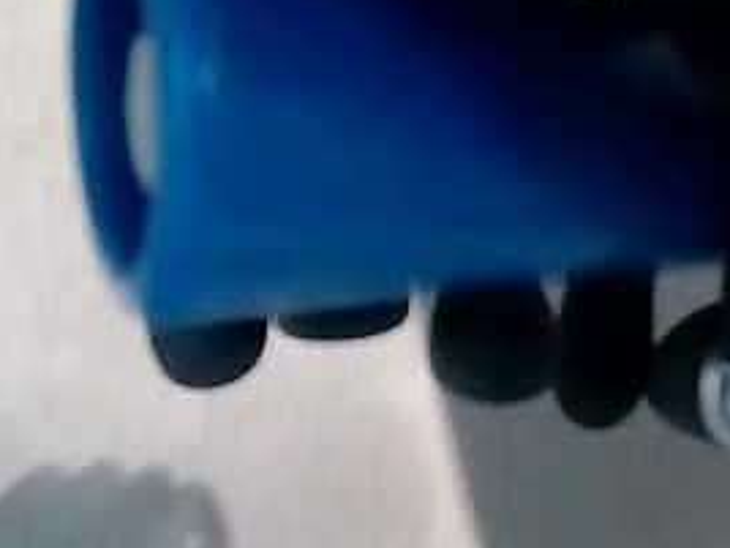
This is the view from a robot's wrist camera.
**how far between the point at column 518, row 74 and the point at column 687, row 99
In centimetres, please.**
approximately 2.0 cm

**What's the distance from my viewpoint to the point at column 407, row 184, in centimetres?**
approximately 7.9 cm

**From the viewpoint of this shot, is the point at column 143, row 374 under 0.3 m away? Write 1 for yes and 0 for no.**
0

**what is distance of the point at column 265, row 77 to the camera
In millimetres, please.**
approximately 72 mm

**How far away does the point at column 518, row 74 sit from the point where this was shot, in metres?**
approximately 0.083 m

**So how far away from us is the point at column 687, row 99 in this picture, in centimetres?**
approximately 9.0 cm

